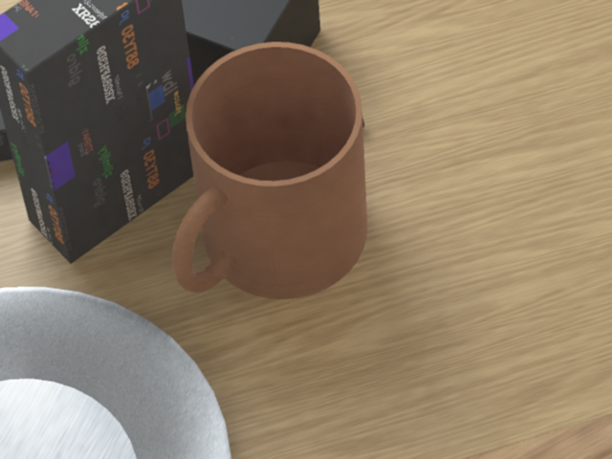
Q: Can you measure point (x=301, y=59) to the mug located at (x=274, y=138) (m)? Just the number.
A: 0.07
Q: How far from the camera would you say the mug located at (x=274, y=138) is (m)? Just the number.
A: 1.31
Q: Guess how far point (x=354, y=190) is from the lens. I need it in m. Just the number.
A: 1.24
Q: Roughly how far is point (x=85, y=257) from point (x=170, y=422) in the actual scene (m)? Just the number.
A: 0.12
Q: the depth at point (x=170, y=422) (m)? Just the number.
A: 1.24
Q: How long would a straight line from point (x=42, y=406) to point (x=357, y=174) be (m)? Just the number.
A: 0.20
